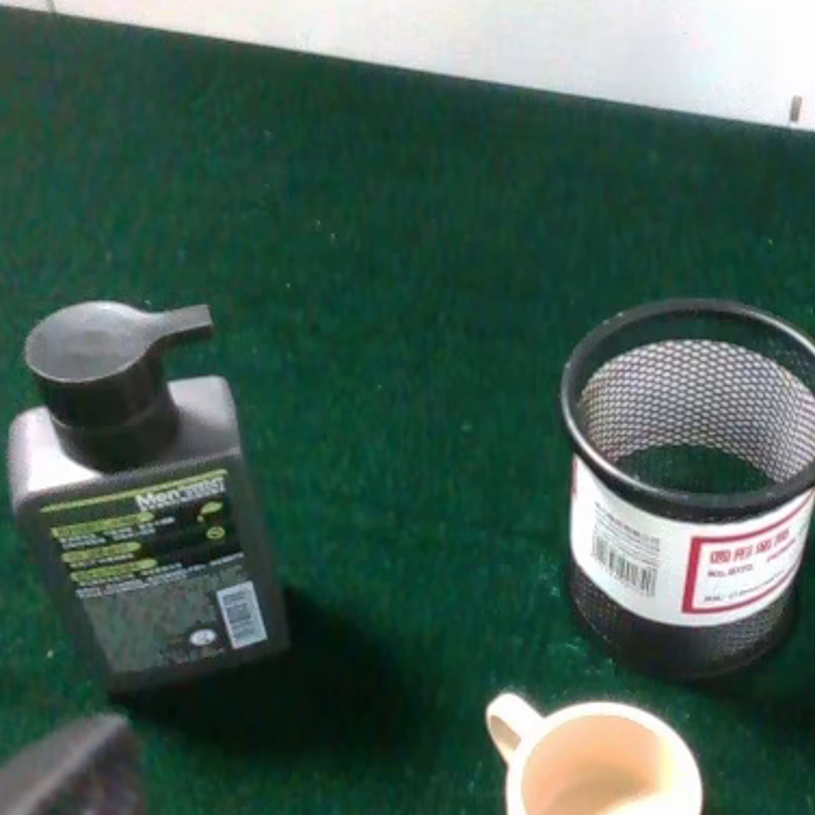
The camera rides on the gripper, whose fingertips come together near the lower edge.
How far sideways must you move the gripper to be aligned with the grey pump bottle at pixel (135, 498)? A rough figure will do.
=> Left by 135 millimeters.
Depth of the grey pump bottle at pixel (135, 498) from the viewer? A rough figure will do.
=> 370 millimeters.
